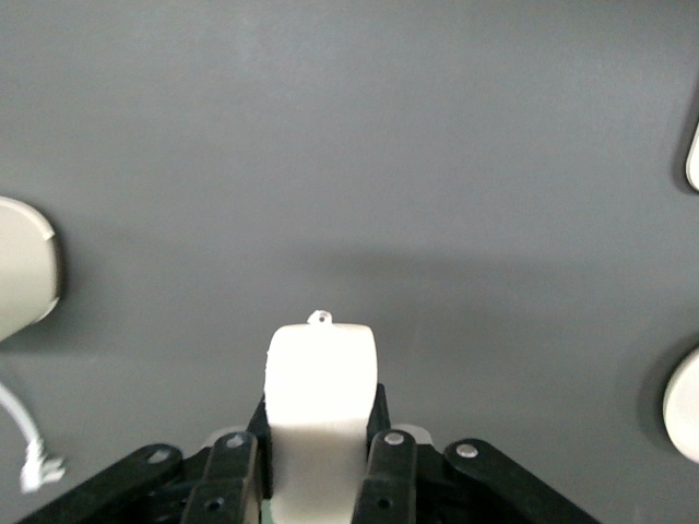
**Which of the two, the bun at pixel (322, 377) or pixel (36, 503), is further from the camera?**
pixel (36, 503)

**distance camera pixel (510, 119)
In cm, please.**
44.1 cm

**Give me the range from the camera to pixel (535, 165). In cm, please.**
45.6 cm

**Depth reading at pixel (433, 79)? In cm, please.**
42.6 cm

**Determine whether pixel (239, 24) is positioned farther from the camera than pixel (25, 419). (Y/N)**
N

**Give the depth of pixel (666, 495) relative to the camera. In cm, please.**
59.8 cm

